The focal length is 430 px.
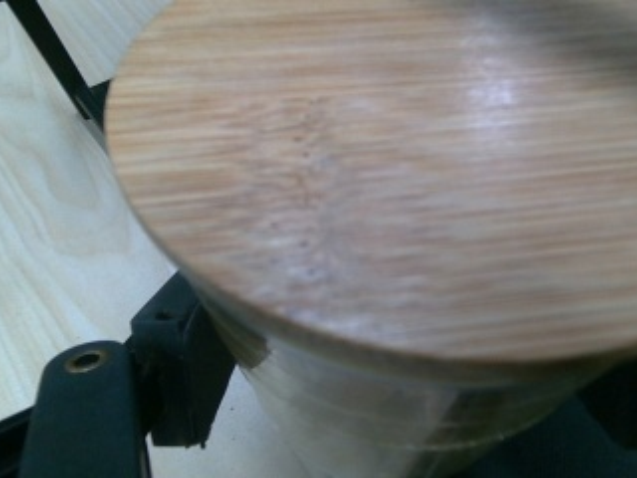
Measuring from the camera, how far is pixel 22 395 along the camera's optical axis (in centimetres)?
14.9

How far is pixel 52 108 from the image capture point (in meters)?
0.233

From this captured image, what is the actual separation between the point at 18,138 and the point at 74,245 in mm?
80

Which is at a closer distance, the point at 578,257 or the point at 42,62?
the point at 578,257

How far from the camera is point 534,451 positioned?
11.0 centimetres

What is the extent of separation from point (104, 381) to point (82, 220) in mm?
149

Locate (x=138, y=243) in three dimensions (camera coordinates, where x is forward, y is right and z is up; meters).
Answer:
(0.181, -0.073, -0.002)

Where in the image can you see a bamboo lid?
(436, 180)

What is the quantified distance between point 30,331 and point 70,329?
0.014 meters

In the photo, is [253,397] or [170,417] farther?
[253,397]

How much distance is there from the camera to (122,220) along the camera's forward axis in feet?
0.620

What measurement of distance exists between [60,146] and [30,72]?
70mm

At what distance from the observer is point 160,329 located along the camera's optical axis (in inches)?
2.71

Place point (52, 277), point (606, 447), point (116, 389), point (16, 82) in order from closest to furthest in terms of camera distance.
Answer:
point (116, 389) → point (606, 447) → point (52, 277) → point (16, 82)

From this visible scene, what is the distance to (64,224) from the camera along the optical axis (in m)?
0.189

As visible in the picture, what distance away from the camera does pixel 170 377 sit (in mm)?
70

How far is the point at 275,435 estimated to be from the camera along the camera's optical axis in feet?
0.450

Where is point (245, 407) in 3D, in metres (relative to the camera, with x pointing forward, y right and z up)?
(0.142, -0.023, -0.055)
